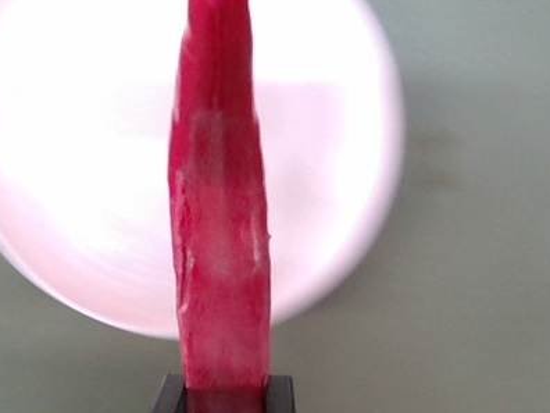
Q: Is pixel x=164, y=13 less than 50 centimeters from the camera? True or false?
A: True
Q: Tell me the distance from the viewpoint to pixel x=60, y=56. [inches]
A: Approximately 9.6 inches.
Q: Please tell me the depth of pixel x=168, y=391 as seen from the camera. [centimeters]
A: Depth: 14.8 centimeters.
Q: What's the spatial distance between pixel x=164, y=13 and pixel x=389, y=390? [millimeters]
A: About 228 millimeters, straight-line.
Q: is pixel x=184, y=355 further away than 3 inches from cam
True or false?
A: True
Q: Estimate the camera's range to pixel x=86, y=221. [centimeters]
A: That's 26.4 centimeters.
